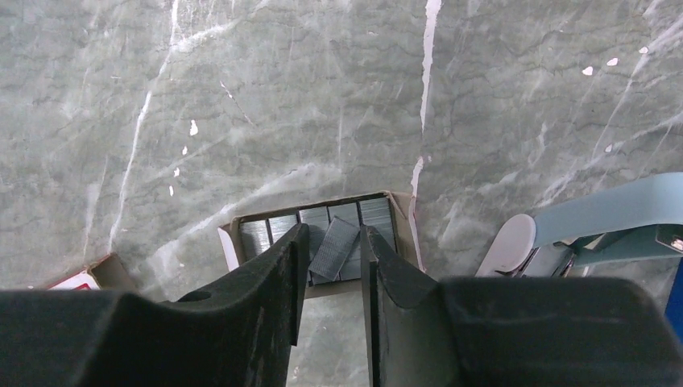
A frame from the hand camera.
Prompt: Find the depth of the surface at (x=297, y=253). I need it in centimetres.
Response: 13.5

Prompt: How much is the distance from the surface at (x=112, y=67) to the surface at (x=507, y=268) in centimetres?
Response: 19.0

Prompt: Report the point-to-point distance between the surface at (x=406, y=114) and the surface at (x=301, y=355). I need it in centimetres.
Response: 12.5

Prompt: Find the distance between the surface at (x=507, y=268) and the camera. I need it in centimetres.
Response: 14.4

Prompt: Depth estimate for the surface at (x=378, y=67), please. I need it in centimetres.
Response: 15.0

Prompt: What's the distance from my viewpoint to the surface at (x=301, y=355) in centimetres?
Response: 17.1

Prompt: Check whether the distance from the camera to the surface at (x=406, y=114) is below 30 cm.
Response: Yep

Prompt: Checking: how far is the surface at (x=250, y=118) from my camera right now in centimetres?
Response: 15.4

